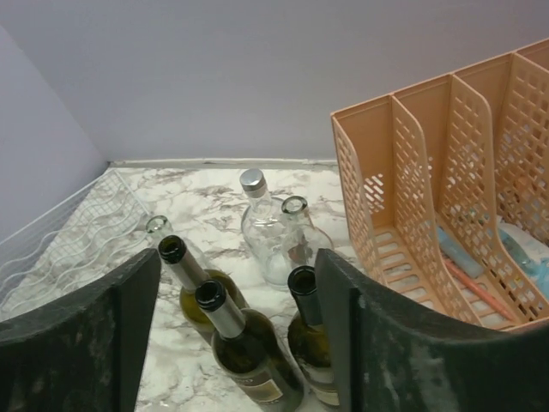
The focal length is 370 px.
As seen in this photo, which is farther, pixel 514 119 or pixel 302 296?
pixel 514 119

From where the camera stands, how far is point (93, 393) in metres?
0.083

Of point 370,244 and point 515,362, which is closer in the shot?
point 515,362

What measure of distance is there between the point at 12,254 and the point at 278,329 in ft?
2.218

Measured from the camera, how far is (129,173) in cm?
100.5

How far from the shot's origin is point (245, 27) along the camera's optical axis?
2.177 feet

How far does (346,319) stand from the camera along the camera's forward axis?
102 millimetres

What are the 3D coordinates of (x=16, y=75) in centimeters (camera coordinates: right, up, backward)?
(-60.8, 30.9, -83.7)

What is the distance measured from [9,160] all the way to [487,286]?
0.995 m

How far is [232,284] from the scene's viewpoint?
0.456 m

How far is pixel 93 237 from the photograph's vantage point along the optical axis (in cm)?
86.5

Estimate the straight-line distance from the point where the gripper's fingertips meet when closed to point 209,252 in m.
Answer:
0.614

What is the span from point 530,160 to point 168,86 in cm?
68.0

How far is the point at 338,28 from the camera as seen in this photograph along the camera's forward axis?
62.3cm

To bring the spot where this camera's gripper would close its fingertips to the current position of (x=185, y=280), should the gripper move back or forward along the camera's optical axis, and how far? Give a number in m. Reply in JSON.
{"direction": "forward", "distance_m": 0.253}

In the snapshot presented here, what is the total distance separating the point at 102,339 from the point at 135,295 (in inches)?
1.02

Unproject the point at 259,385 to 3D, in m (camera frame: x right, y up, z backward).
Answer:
(-0.017, -0.199, -0.410)

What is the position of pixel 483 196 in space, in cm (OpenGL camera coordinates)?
(27.6, 1.2, -50.8)

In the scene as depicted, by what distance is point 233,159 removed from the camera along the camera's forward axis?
36.75 inches

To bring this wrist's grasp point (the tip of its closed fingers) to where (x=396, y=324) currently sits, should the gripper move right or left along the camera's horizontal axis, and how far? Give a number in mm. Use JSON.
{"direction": "right", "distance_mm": 38}

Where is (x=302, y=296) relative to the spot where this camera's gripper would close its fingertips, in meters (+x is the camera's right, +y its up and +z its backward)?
(0.037, -0.055, -0.162)

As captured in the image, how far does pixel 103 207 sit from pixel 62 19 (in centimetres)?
43.4

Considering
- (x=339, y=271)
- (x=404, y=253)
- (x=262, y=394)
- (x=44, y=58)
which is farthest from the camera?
(x=44, y=58)

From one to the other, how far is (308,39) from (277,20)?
6.2 centimetres

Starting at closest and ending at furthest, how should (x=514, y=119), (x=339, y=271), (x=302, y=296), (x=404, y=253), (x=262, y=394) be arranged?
(x=339, y=271)
(x=302, y=296)
(x=262, y=394)
(x=514, y=119)
(x=404, y=253)

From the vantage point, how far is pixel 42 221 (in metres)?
0.912
